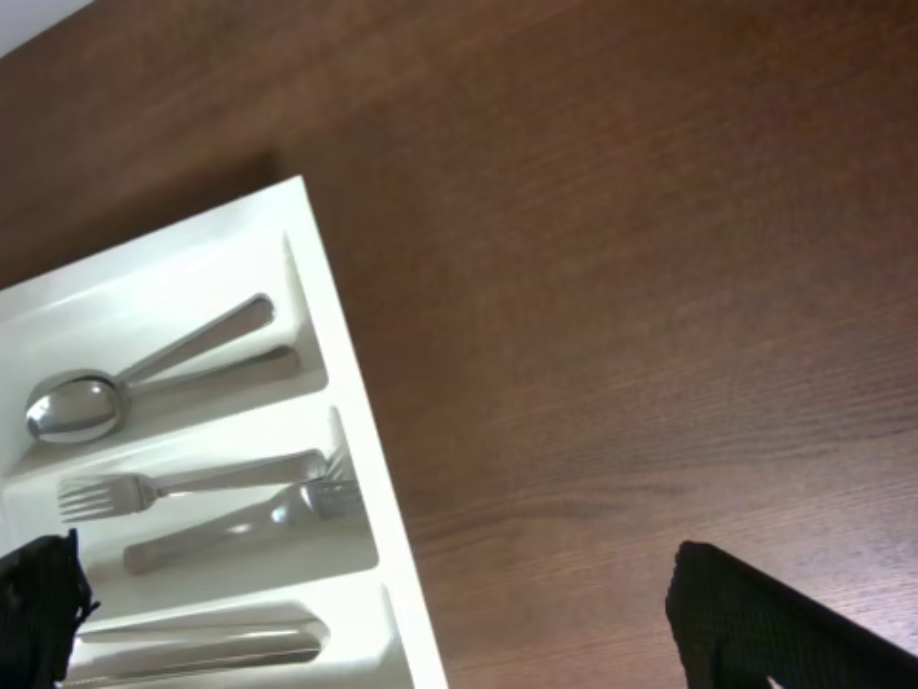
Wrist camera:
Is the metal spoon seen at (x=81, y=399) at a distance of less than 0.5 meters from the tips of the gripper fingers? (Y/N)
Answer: Y
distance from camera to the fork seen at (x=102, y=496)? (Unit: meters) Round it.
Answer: Roughly 0.43 meters
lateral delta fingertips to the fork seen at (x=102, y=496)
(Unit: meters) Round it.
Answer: Left: 0.19 meters
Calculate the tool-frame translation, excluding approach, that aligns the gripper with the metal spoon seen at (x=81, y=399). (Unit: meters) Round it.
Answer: Left: 0.20 meters, down: 0.14 meters
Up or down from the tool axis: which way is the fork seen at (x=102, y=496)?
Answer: Down
